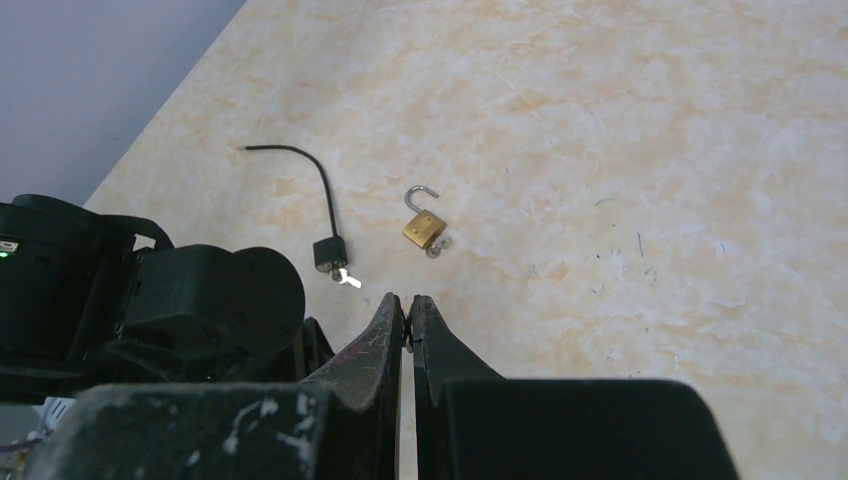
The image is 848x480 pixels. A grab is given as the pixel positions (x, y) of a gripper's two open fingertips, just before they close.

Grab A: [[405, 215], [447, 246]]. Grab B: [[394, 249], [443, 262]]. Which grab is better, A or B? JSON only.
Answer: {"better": "A", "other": "slips"}

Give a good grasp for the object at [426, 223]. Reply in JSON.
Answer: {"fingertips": [[408, 217], [443, 244]]}

